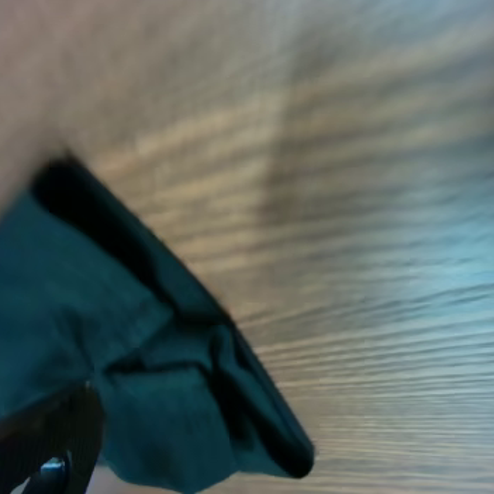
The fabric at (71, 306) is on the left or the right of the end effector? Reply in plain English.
Measured against the claw, the fabric lies left.
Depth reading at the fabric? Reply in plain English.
The distance from the camera to the fabric comes out to 202 millimeters.
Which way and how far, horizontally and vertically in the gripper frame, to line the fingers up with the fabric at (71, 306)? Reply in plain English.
The gripper should go 109 millimeters to the left and 40 millimeters down.
